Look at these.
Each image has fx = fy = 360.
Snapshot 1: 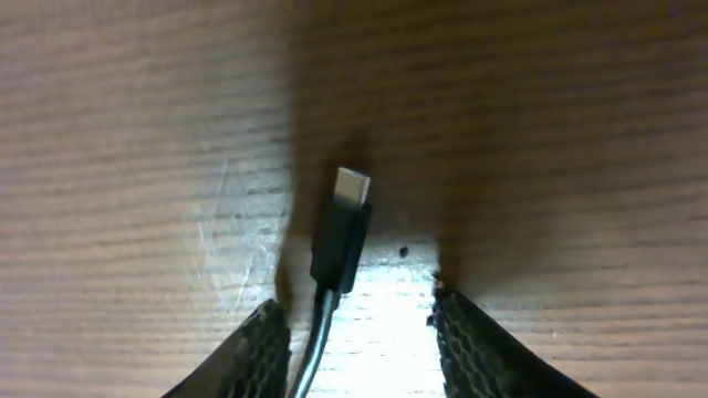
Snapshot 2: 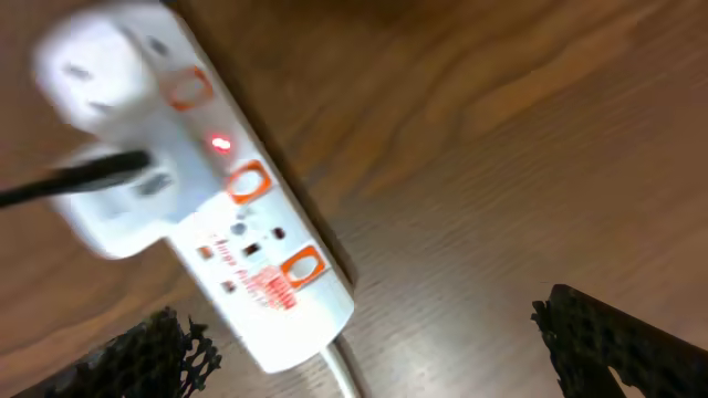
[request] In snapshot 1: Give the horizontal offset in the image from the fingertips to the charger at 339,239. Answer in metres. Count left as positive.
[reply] 0.002
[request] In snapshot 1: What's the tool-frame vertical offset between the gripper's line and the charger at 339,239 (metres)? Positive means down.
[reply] -0.027
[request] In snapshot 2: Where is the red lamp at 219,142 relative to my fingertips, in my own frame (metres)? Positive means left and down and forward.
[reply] (0.065, -0.022, 0.100)
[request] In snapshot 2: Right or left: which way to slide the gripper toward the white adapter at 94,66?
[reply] left
